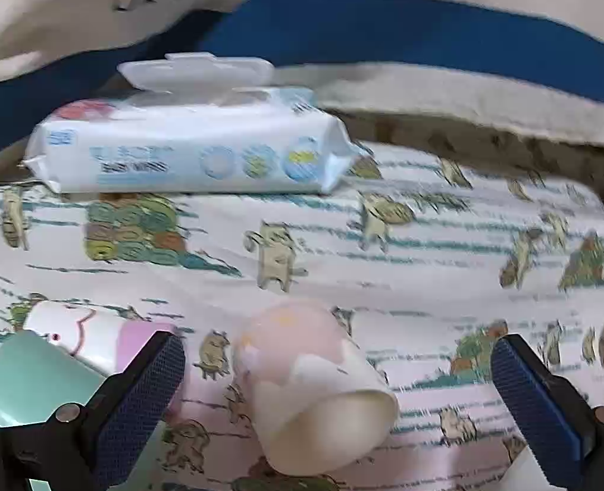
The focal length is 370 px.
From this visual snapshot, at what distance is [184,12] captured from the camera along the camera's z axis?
0.231m

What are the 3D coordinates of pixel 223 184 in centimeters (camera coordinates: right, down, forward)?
(-4.8, -3.6, 21.5)

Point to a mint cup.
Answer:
(34,380)

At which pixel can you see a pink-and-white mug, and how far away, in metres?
(313,397), 0.171 metres

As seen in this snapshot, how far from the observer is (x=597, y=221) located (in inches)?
10.92

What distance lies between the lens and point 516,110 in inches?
10.16

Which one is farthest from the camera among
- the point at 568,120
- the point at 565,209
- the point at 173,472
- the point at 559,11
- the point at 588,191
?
the point at 588,191

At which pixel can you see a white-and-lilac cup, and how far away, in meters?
(93, 332), 0.206 meters

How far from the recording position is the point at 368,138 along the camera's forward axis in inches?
14.34

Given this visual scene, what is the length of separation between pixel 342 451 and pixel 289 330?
0.300 ft

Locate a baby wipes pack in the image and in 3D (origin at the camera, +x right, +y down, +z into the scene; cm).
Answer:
(194, 153), at (-6.2, -5.1, 19.8)

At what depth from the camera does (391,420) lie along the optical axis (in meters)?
0.202

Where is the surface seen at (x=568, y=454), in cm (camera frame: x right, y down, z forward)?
(5.6, 4.7, 5.4)

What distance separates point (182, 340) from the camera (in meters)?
0.267

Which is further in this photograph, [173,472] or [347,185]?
[347,185]

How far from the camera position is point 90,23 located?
17.2 cm

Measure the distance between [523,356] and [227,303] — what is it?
206 millimetres

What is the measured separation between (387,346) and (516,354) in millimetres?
207

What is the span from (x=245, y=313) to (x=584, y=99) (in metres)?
0.359

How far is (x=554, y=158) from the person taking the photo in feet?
1.318

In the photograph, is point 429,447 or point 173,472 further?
point 429,447
